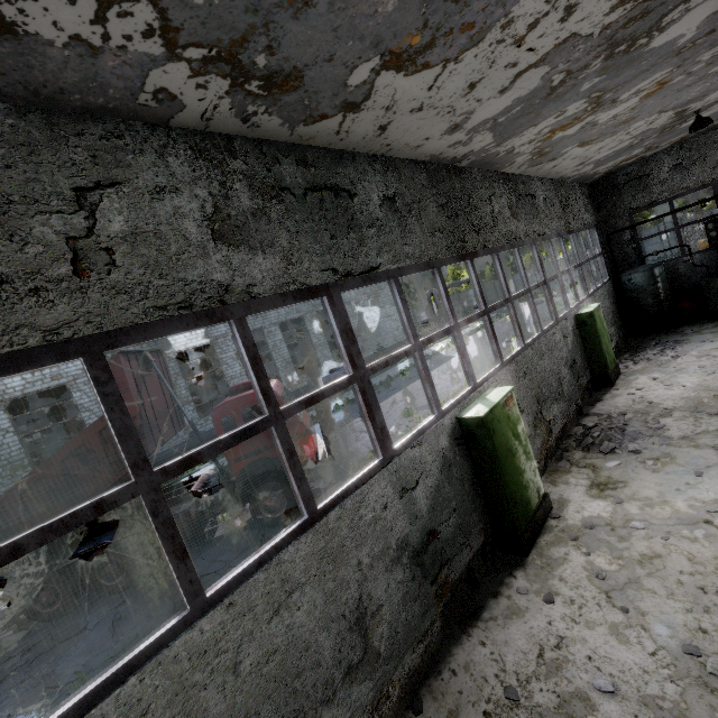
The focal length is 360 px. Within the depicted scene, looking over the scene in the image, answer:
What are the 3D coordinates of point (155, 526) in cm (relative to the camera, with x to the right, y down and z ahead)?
(-166, 136, 292)

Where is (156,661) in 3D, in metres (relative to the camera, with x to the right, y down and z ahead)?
(-1.55, 2.31, 2.75)

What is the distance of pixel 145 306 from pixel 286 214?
1996mm

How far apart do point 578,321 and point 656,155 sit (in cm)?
910

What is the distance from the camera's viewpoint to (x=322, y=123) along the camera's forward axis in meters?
4.36

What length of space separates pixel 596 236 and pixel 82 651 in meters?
21.3

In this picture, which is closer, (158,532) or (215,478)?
(158,532)

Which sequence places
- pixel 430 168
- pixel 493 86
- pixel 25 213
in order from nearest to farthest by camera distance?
1. pixel 25 213
2. pixel 493 86
3. pixel 430 168

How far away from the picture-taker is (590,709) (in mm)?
3674

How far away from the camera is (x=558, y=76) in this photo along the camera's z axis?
5.24 m

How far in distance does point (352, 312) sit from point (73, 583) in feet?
103

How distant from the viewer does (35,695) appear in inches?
267

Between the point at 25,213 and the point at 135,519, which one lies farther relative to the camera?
the point at 135,519

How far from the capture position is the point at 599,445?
26.5ft

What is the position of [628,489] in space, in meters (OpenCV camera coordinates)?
(4.94, 2.39, 6.57)

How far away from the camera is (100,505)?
2.70m

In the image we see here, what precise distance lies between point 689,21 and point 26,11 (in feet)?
25.0

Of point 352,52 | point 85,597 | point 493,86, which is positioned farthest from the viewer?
point 85,597

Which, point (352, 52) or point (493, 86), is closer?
point (352, 52)

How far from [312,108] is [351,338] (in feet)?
8.71

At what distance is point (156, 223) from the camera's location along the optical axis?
10.7 feet

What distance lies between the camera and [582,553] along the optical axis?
5.55 m

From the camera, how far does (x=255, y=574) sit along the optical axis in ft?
11.0
